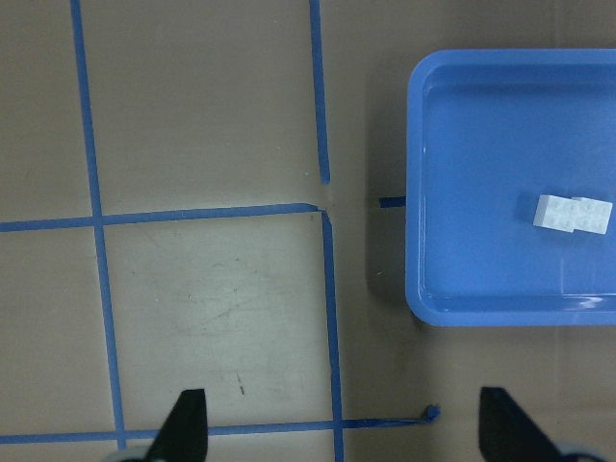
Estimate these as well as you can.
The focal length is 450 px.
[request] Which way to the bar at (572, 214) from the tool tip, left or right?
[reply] Right
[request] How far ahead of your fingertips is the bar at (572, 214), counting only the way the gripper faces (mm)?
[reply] ~285 millimetres
